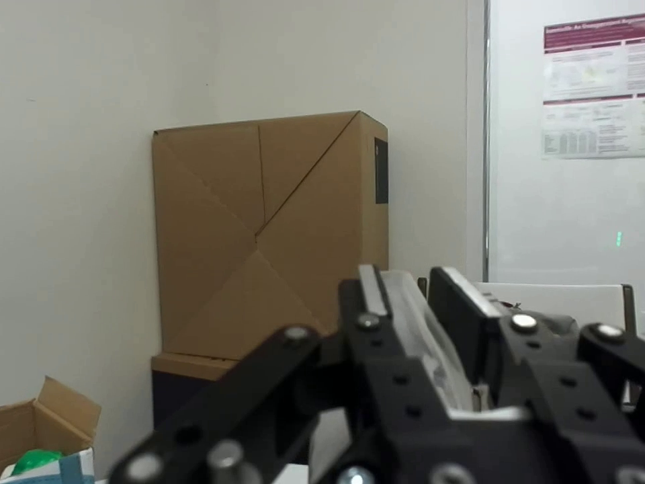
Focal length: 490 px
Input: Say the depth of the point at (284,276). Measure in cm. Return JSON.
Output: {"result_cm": 130.5}
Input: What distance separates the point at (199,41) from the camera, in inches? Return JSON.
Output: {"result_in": 64.7}
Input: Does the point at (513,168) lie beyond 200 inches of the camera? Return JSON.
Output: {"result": false}
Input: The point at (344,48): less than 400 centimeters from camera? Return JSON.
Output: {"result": true}
